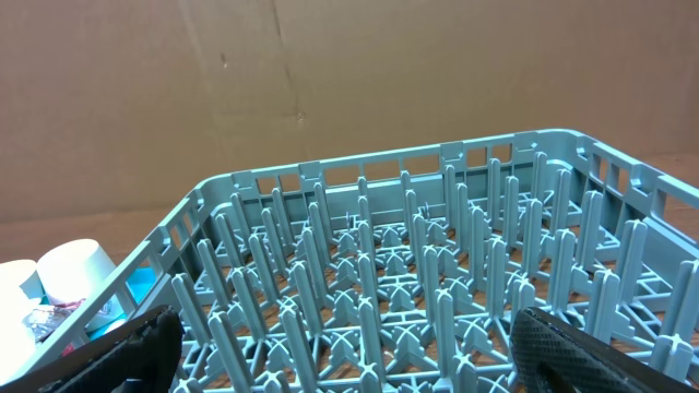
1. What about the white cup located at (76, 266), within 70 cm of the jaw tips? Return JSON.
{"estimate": true}
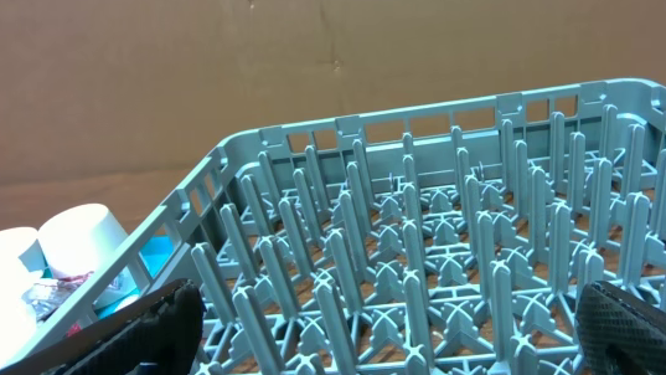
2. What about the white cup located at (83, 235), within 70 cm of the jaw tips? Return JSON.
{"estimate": true}
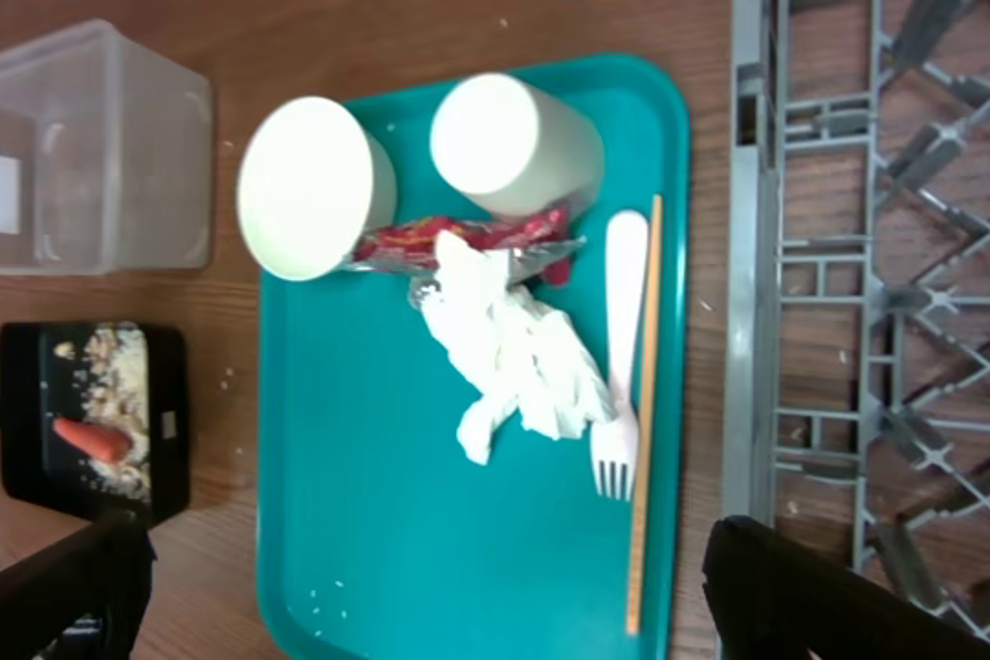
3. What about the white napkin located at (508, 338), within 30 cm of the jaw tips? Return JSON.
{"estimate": true}
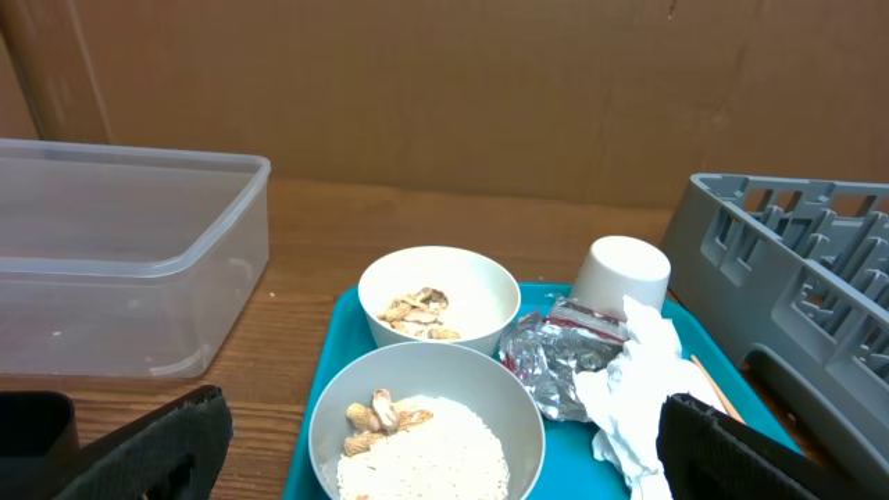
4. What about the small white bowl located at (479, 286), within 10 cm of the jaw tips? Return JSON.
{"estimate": false}
